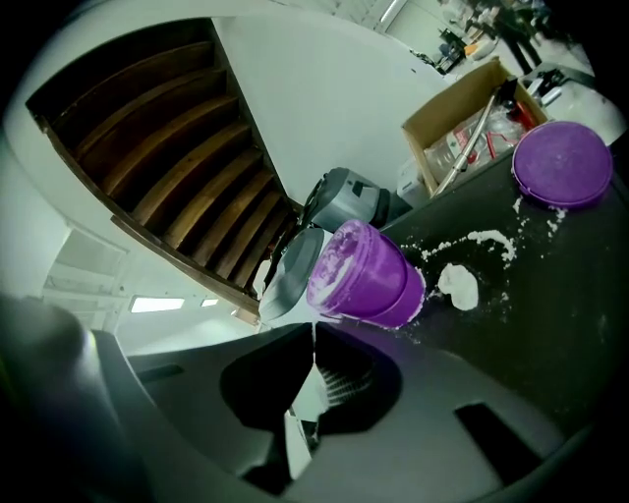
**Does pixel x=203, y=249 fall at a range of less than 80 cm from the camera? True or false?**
false

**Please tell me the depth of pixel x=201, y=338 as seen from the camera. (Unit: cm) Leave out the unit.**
253.4

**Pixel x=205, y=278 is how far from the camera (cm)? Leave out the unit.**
136.3

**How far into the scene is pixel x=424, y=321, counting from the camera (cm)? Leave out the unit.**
18.9

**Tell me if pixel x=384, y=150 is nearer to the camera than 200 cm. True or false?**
true

